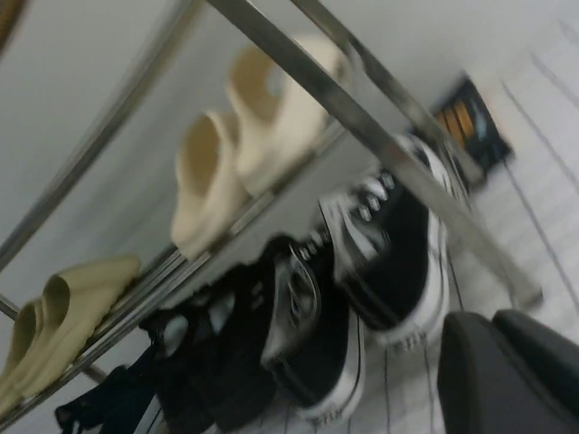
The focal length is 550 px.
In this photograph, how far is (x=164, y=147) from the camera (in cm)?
89.9

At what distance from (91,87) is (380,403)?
25.89 inches

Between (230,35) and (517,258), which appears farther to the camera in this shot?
(230,35)

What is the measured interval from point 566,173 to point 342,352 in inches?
10.80

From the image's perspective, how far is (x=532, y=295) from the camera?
1.557ft

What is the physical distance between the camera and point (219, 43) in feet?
2.63

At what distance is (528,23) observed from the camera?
2.537 feet

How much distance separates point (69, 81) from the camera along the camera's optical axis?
2.848 feet

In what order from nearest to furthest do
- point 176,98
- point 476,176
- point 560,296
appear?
1. point 560,296
2. point 476,176
3. point 176,98

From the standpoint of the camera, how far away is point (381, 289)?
50.2cm

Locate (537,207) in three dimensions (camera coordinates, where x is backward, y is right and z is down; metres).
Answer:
(-0.546, 0.238, -0.009)

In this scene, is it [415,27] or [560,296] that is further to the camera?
[415,27]

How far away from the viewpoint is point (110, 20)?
0.81 meters

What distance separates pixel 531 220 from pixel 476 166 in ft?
0.44

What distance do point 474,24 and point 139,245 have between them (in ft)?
2.18

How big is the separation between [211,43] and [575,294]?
23.08 inches

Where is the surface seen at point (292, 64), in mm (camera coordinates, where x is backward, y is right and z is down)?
(-414, 2, -115)

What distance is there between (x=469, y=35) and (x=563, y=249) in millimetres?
410

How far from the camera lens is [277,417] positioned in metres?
0.66

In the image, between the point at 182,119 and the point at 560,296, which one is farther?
the point at 182,119

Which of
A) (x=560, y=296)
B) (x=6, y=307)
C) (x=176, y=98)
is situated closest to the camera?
(x=560, y=296)

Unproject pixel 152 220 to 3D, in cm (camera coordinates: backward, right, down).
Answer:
(-97.3, -24.6, 0.6)

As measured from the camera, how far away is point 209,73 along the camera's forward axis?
32.56 inches
